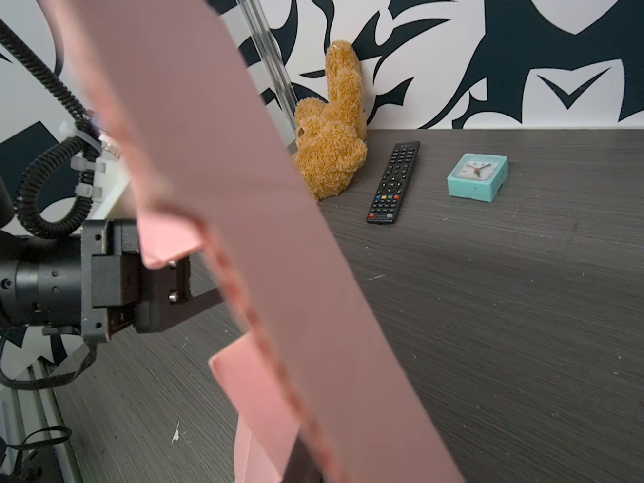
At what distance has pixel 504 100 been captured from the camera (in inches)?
21.49

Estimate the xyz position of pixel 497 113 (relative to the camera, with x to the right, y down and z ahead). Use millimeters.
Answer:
(304, -208, 566)

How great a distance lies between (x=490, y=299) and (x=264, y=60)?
72.7cm

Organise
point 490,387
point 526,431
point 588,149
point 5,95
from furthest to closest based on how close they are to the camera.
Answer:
point 5,95
point 588,149
point 490,387
point 526,431

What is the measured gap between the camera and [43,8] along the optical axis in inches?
20.07

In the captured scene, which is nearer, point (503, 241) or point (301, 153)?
point (503, 241)

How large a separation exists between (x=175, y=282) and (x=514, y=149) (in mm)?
497

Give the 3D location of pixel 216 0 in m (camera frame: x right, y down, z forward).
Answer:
(-0.227, -0.484, 0.697)

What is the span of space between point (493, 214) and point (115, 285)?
0.41m

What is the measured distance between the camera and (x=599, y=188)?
1.270 ft

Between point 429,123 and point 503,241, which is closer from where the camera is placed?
point 503,241

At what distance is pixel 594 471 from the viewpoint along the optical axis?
0.23m

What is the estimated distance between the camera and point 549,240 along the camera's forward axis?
365 mm

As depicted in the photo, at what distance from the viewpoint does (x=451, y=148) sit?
0.55 meters

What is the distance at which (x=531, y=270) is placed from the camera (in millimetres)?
349

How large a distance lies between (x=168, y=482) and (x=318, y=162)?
0.43 m

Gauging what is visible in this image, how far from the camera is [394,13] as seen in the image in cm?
57.2

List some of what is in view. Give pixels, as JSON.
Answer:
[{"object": "pink panel", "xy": [229, 145]}]
